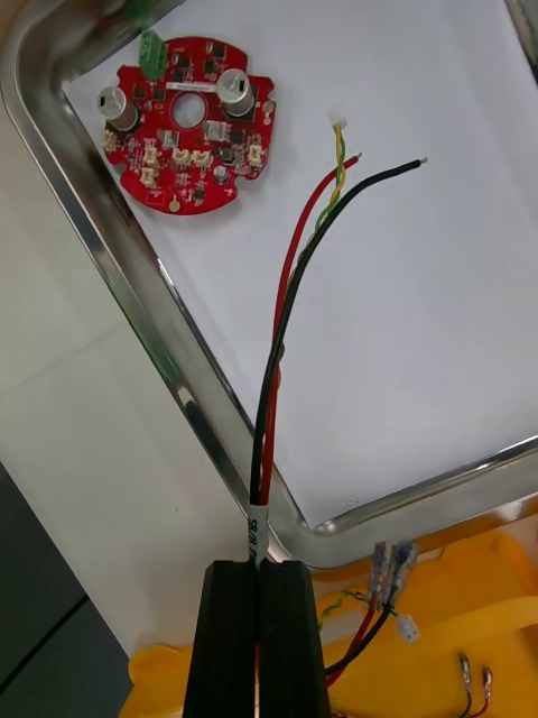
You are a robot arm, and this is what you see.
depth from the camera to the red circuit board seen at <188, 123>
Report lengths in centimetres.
23.2
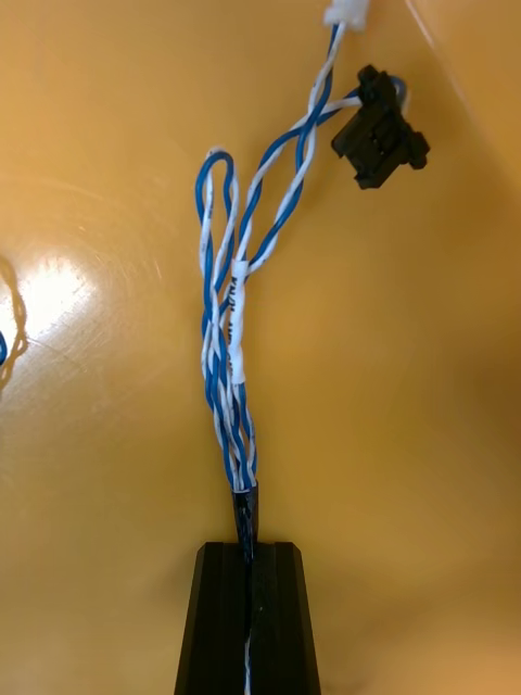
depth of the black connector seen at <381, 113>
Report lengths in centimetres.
5.8
